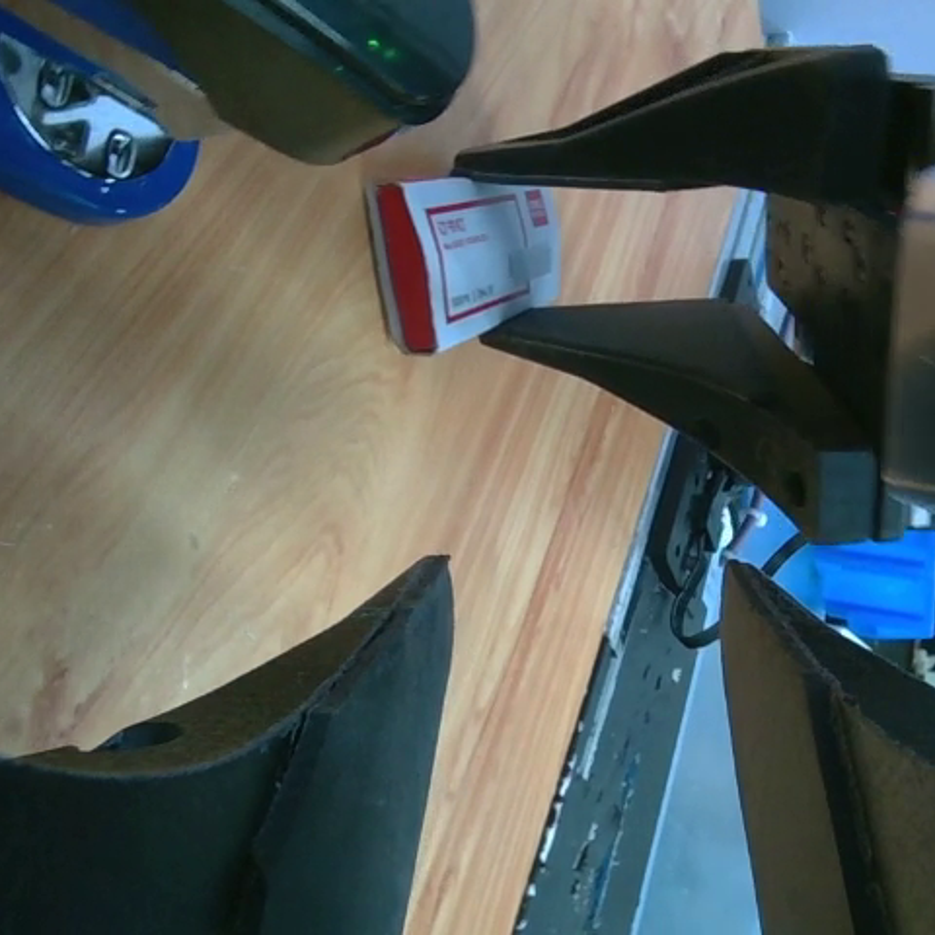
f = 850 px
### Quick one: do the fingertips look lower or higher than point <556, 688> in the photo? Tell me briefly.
The fingertips are higher in the photo.

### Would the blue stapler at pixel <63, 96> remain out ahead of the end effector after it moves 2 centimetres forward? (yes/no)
Yes

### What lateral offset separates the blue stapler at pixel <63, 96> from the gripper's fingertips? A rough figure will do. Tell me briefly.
I'd say 7 centimetres to the left.

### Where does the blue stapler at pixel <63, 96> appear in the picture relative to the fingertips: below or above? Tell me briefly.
The blue stapler at pixel <63, 96> appears above the fingertips in the picture.

